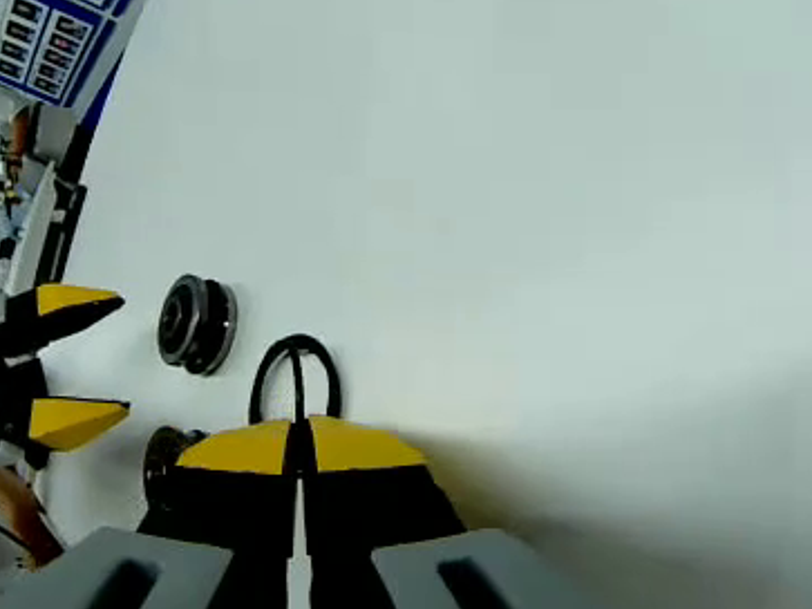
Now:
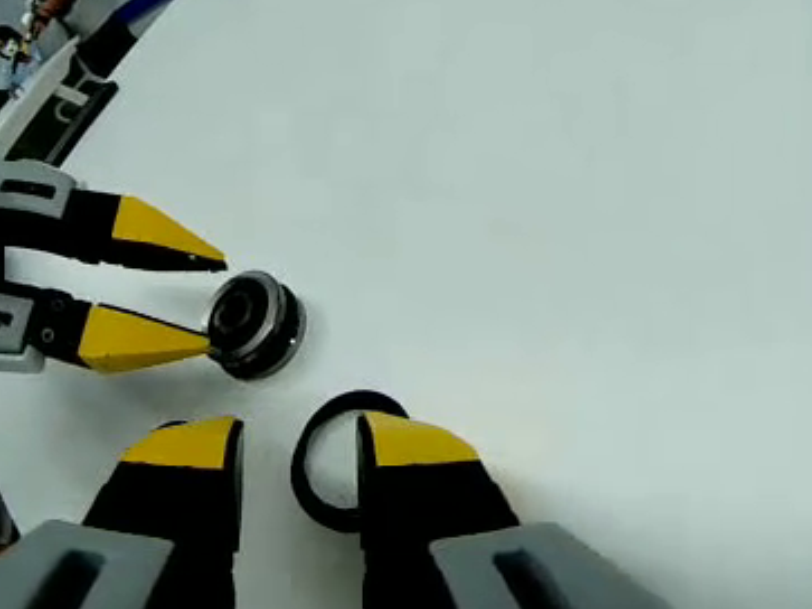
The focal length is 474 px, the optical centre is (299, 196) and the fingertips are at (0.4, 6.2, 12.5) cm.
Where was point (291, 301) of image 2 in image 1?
[214, 287]
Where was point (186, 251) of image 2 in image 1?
[90, 301]
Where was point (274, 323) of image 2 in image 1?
[199, 313]
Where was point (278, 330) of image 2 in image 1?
[206, 317]
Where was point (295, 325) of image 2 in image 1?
[224, 307]
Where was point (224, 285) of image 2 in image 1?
[165, 300]
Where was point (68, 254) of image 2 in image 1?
[25, 349]
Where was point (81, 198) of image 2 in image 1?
[14, 302]
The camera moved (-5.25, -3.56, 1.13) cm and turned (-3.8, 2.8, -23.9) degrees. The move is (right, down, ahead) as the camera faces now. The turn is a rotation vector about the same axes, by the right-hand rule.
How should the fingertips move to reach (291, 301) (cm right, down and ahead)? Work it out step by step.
Match in image 1: (214, 287)
Lens distortion: small
With the camera's turn undone = (214, 287) rotated by (3.8, -2.8, 23.9) degrees = (168, 210)
Parallax in x = 168 - 291 = -123 px
Pixels from centre = 168 - 299 = -131 px
Depth = (focal length * move right - pixels from centre * move ahead) / parallax = (474 * (-5.25) - (-131) * 1.13) / (-123) = (-2488.5 - (-148.03)) / (-123) = -2340.47 / (-123) = 19.0 cm
Right of the camera = (x - centre x) * depth / focal length = (291 - 299) * 19.0 / 474 = -0.3 cm
Down from the camera = (y - centre y) * depth / focal length = (301 - 196) * 19.0 / 474 = 4.2 cm
From the fingertips = (right, down, depth) - fingertips = (-0.3, 4.2, 19.0) - (0.4, 6.2, 12.5) = (-0.7, -2.0, 6.5) cm
If I closed now, would that point be between the fingertips? no
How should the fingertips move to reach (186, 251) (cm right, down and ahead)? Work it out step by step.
Match in image 1: (90, 301)
Lens distortion: too large to triangulate
Depth by eye ~ 17.5 cm
Right of the camera = (x - centre x) * depth / focal length = (186 - 299) * 17.5 / 474 = -4.2 cm
Down from the camera = (y - centre y) * depth / focal length = (251 - 196) * 17.5 / 474 = 2.0 cm
From the fingertips = (right, down, depth) - fingertips = (-4.2, 2.0, 17.5) - (0.4, 6.2, 12.5) = (-4.6, -4.2, 5.0) cm
If I closed now, would that point be between the fingertips? no
